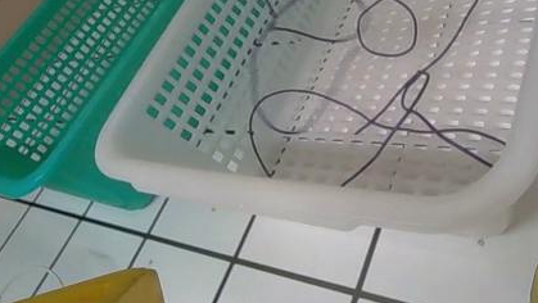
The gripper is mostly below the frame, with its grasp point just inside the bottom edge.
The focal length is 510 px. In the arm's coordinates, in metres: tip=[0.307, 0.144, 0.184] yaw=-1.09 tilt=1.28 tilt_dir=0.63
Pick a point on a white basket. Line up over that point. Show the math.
White basket: pixel (348, 198)
Going straight down, the gripper lands: below the image
Gap right in the image ≈ -0.031 m
Gap up in the image ≈ 0.070 m
Image right, in the arm's axes = (cos(yaw), sin(yaw)) = (cos(-1.09), sin(-1.09)) = (0.462, -0.887)
Image up, in the arm's axes = (-sin(yaw), cos(yaw)) = (0.887, 0.462)
Move = gap right × image right + gap up × image up = -0.031 × (0.462, -0.887) + 0.070 × (0.887, 0.462) = (0.048, 0.060) m
Goal = tip + move = (0.307, 0.144) + (0.048, 0.060) = (0.355, 0.204) m
Distance to move = √(0.048² + 0.060²) = 0.077 m
Lined up before the move (within 0.02 m)? 0.077 ≥ 0.02, so no
